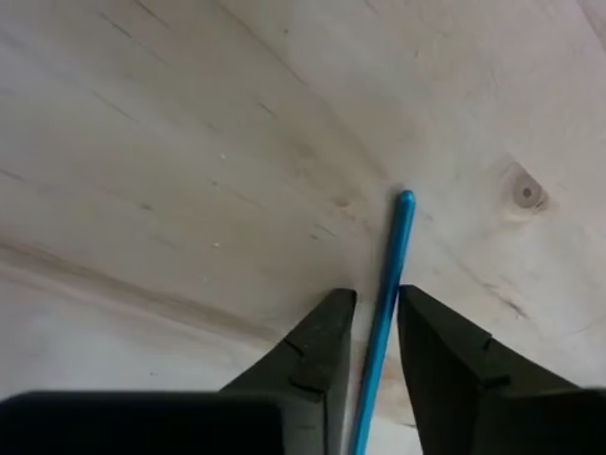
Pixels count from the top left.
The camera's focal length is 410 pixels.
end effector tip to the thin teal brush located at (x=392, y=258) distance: 1.3 centimeters
